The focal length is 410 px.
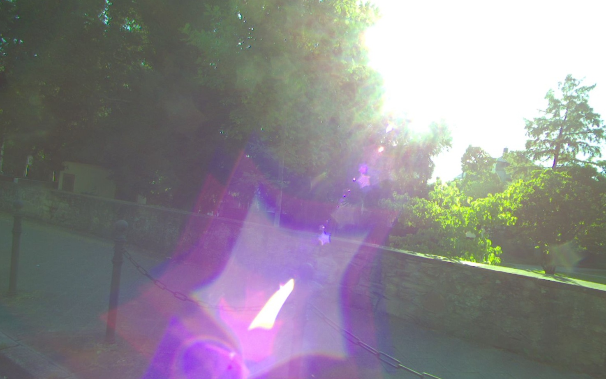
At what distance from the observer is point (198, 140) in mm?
13069

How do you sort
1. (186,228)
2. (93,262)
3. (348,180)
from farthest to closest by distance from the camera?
(348,180), (186,228), (93,262)

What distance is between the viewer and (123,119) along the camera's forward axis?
12918 millimetres

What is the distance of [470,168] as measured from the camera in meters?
59.0

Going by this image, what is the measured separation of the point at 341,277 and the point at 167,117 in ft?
29.8

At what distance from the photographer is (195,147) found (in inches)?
527

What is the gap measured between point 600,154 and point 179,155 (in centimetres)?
5567

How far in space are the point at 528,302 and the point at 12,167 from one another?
5177cm

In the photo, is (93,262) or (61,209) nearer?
(93,262)

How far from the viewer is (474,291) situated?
4598mm

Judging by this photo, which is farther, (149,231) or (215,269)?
(149,231)

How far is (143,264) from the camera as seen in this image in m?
7.23

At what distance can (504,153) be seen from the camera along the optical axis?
56.1m

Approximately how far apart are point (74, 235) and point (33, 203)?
3.16m

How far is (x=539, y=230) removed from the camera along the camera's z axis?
30630 millimetres

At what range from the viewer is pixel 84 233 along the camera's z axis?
10.2 metres

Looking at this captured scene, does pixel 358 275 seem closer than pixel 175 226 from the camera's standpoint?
Yes

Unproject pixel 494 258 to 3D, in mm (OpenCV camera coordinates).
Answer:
(3395, 1178, 6917)

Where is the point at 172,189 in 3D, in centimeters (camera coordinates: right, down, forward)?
(-421, 2, 1356)

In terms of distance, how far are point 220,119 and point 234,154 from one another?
1.18 metres

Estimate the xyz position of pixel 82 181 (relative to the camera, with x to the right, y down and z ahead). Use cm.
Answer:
(-1011, -32, 1952)

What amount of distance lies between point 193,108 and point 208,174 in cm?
197

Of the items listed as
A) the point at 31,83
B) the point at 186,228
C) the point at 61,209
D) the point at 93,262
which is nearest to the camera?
the point at 93,262
